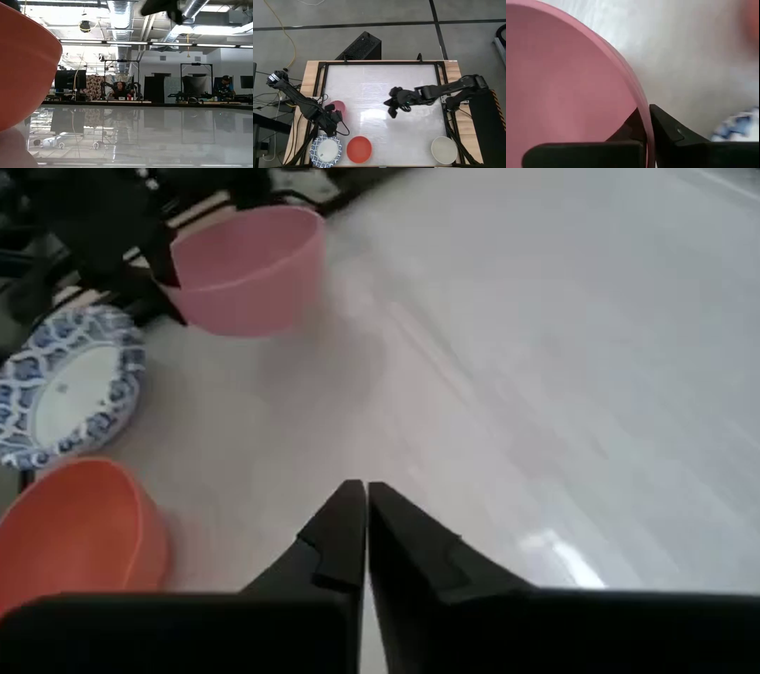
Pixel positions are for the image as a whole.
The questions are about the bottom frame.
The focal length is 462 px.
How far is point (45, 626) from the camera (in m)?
0.036
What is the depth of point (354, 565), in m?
0.066
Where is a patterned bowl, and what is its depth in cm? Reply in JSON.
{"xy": [65, 390], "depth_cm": 49.8}
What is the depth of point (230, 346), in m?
0.513
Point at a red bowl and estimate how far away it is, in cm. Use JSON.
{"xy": [75, 540], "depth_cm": 39.5}
